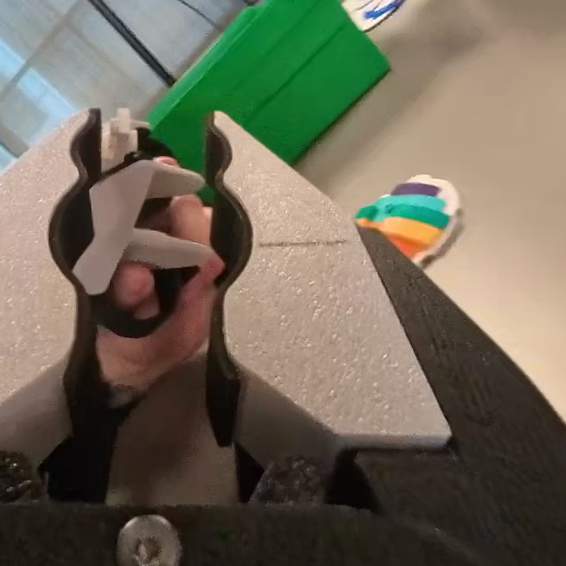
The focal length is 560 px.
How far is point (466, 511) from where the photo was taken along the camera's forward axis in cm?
6.8

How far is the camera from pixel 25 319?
0.075 metres

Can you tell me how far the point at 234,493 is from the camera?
0.775 feet

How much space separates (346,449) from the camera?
0.234ft

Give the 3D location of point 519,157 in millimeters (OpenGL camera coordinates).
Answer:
(92, 53, -246)

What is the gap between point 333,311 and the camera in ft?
0.279

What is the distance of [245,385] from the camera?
0.075 metres

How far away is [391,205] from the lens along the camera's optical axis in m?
0.271

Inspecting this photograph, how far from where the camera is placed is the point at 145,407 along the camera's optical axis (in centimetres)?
35.0

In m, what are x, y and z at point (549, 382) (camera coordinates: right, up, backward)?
(0.066, -0.023, -0.174)

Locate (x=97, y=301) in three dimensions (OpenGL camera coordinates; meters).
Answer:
(-0.072, -0.007, -0.212)

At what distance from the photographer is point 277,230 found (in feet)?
0.316
